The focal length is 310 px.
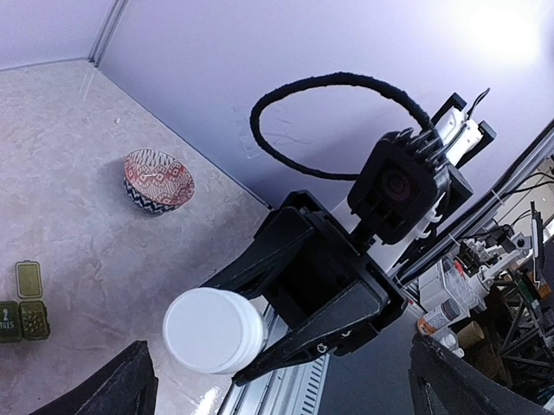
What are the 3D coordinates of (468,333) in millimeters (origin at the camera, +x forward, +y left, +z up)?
(2657, -2049, -1347)

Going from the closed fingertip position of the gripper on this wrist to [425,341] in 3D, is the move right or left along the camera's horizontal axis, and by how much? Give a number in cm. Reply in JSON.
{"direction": "right", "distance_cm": 4.6}

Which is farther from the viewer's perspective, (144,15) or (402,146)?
(144,15)

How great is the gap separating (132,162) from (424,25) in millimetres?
604

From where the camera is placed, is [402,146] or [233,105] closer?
[402,146]

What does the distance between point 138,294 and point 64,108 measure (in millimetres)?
402

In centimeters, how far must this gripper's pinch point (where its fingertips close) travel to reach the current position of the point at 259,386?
30.8

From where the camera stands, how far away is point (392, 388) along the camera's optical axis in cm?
47.3

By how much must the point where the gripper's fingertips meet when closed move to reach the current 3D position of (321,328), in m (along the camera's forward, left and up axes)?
(0.036, -0.018, -0.004)

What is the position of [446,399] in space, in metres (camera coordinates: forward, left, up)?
(0.068, -0.050, -0.056)

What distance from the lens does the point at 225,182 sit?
0.630m

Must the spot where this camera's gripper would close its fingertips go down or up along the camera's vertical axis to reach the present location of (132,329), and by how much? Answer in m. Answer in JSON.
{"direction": "down", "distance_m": 0.088}

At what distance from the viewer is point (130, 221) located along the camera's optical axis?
1.336 feet

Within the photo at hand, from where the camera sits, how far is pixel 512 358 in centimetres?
237.0

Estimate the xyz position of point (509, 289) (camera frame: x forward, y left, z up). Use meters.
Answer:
(3.117, -3.035, -1.065)

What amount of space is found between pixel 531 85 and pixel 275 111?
1.948 feet

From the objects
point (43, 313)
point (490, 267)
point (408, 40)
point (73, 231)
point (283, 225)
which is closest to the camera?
point (283, 225)

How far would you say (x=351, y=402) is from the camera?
1.319ft

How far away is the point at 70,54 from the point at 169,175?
1.658 ft

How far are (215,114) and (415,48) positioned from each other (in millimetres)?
469

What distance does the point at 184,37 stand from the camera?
629 mm

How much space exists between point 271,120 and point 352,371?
0.534m

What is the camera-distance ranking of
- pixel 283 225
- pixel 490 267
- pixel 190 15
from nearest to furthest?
1. pixel 283 225
2. pixel 190 15
3. pixel 490 267

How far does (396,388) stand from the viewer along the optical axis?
47.8 centimetres

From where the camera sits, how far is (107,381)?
66 mm

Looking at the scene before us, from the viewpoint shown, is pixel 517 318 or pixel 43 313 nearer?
pixel 43 313

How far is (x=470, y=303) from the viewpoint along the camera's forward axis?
70.7 cm
